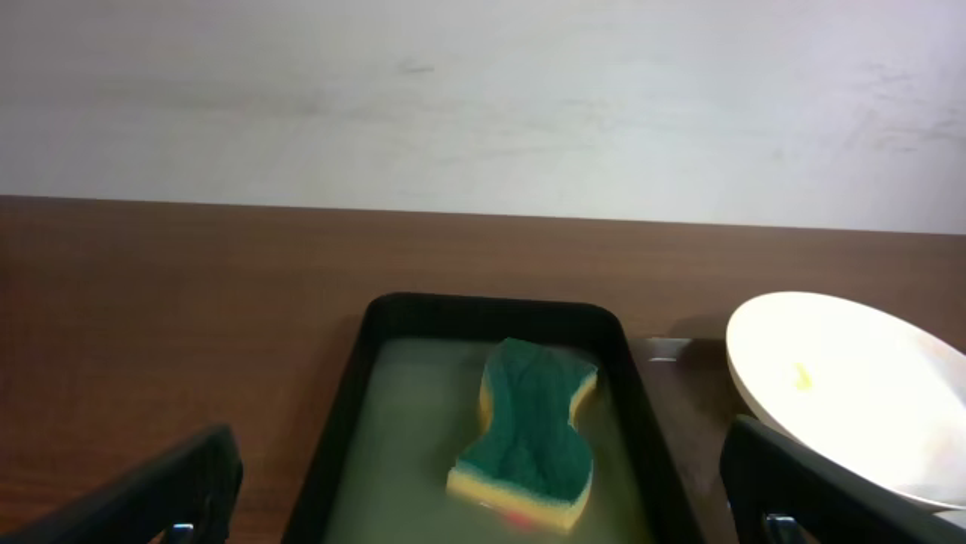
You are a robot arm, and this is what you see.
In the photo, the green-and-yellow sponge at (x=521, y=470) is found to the right of the gripper.
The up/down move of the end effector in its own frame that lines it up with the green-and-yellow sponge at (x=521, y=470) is 137 millimeters down.
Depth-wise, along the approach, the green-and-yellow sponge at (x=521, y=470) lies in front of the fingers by 117 millimeters.
